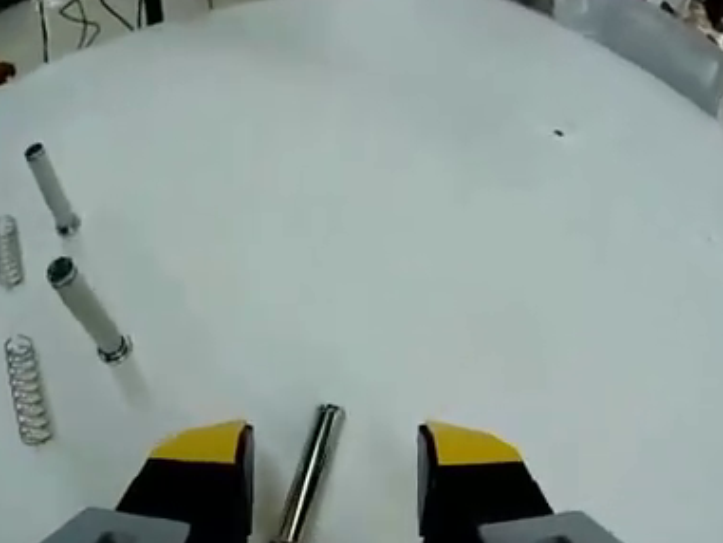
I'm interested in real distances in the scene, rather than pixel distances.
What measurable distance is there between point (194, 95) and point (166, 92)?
0.033m

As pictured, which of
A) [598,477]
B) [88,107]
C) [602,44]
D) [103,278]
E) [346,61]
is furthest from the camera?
[602,44]

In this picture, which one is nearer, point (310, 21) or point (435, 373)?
point (435, 373)

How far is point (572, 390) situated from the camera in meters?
0.170

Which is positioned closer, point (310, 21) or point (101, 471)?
point (101, 471)

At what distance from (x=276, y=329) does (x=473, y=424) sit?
95 millimetres

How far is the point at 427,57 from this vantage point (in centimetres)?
41.2

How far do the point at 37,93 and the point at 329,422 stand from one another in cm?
45.1

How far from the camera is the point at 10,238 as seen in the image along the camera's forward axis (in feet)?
0.585

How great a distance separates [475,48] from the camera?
46.8cm

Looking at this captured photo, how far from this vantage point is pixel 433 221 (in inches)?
9.12

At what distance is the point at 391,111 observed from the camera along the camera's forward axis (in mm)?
314

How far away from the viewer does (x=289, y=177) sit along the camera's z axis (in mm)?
241

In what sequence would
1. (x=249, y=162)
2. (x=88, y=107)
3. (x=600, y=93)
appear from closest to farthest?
(x=249, y=162) < (x=88, y=107) < (x=600, y=93)

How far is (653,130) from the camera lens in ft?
1.363

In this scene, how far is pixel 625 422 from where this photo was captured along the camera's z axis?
0.160 m

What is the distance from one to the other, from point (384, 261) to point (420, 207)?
0.051 meters

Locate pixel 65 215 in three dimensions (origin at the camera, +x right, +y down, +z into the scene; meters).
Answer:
(-0.168, -0.031, 0.182)

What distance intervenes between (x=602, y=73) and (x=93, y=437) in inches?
30.38

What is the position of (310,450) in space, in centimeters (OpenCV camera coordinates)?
(-1.8, 6.6, 13.7)

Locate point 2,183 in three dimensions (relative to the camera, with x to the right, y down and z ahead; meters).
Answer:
(-0.271, -0.065, 0.209)

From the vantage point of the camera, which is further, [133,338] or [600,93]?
[600,93]

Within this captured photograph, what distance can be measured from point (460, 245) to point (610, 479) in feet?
0.489
